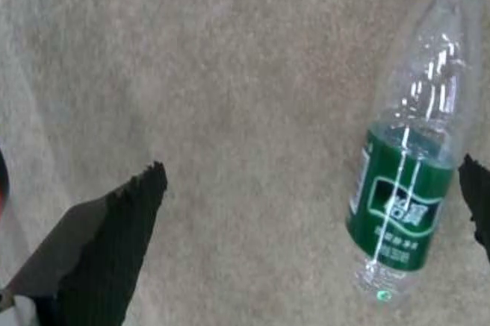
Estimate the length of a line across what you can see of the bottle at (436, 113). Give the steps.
Actual span ≈ 6.2 cm
Endpoints: (377, 98), (472, 123)
Span in the image = √((472 − 377)² + (123 − 98)²) = 98 px
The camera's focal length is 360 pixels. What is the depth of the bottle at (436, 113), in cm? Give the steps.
Depth = focal length × actual span / span in the image = 360 × 6.2 / 98 = 22.8 cm
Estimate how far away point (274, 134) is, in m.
0.316
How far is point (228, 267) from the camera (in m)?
0.379
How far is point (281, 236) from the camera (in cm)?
34.3
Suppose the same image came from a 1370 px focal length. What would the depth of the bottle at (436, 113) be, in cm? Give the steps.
Depth = focal length × actual span / span in the image = 1370 × 6.2 / 98 = 86.7 cm
